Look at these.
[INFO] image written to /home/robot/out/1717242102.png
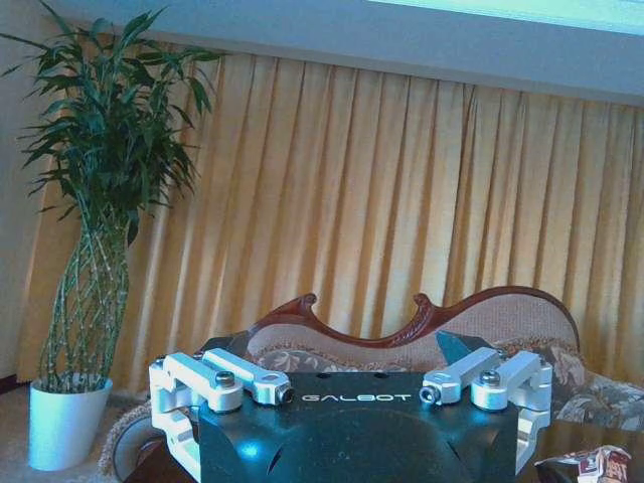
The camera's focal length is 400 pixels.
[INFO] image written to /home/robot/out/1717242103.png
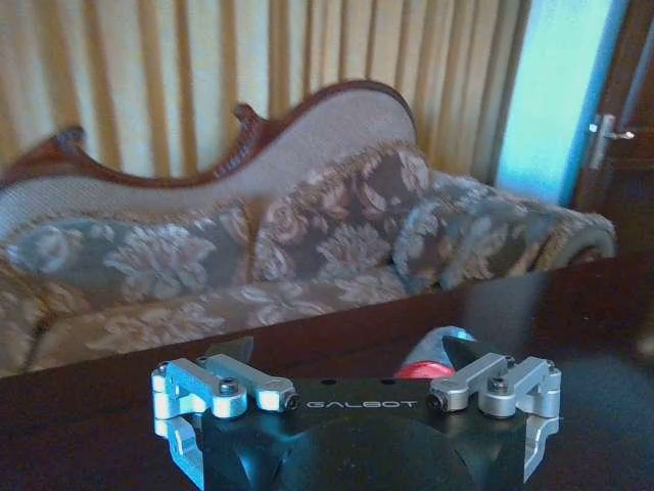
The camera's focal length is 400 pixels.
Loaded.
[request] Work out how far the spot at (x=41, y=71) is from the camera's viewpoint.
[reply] It's about 1.58 metres away.
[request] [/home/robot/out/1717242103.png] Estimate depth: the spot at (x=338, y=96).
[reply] The spot at (x=338, y=96) sits about 1.61 metres away.
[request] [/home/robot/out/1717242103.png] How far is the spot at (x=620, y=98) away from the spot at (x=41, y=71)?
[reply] Around 2.44 metres, point to point.
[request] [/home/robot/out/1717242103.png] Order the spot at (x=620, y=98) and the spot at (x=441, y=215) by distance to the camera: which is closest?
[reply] The spot at (x=441, y=215) is nearer.
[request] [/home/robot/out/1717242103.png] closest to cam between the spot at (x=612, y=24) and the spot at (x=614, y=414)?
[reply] The spot at (x=614, y=414), it seems.
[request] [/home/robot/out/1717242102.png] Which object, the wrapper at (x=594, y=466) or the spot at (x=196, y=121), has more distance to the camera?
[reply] The spot at (x=196, y=121) is deeper.
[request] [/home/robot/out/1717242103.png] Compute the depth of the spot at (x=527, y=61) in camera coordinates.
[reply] Roughly 2.10 metres.
